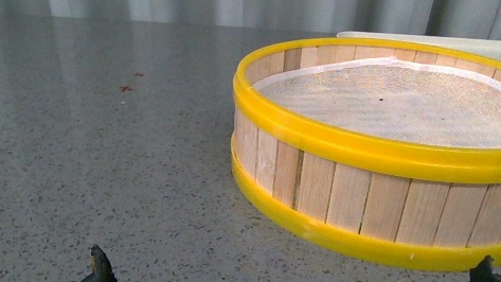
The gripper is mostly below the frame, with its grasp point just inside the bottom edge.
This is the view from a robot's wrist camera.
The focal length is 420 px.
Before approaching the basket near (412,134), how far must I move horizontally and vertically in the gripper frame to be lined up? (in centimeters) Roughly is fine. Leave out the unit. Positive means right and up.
[+10, -4]
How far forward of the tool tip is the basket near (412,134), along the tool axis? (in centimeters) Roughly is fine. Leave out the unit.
19
